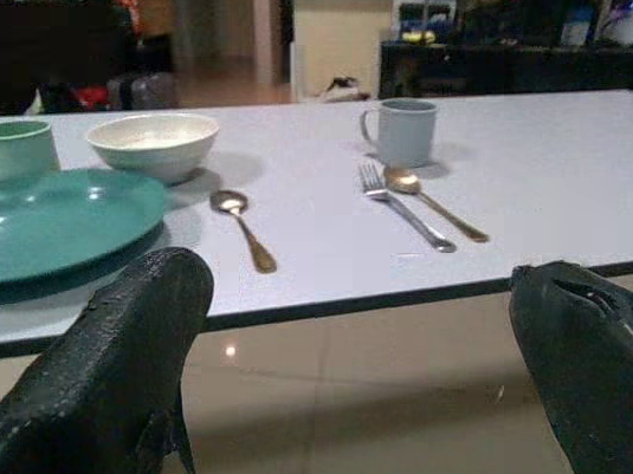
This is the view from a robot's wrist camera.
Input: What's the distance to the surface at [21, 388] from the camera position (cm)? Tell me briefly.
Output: Seen from the camera, the surface at [21, 388] lies at a depth of 5.8 centimetres.
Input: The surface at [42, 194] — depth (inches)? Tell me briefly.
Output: The camera is separated from the surface at [42, 194] by 19.2 inches.
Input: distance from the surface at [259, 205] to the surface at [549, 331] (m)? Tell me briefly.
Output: The estimated distance from the surface at [549, 331] to the surface at [259, 205] is 0.445 metres.
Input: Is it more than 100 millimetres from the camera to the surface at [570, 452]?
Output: No
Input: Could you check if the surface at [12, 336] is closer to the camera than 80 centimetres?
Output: Yes
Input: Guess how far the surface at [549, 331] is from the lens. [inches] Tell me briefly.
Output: The estimated depth of the surface at [549, 331] from the camera is 3.3 inches.
